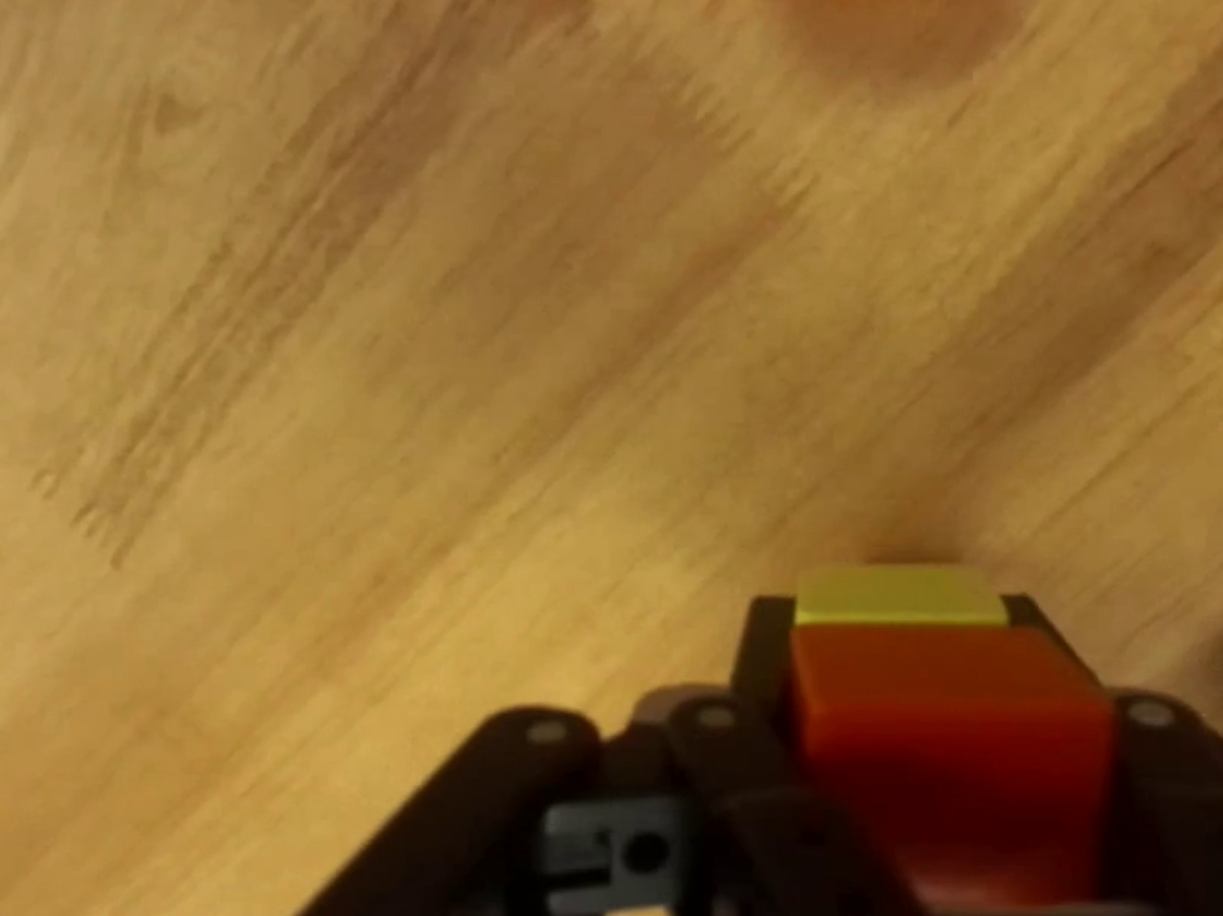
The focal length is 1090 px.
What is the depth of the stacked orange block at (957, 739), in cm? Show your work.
Actual size: about 3.6 cm
Opposite edges: (795, 739), (1115, 739)
Size in pixels = 1115 - 795 = 320 px
Depth = focal length * actual size / size in pixels = 1090 * 3.6 / 320 = 12.3 cm
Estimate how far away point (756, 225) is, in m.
0.18
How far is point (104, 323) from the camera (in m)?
0.19
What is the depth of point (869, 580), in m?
0.17
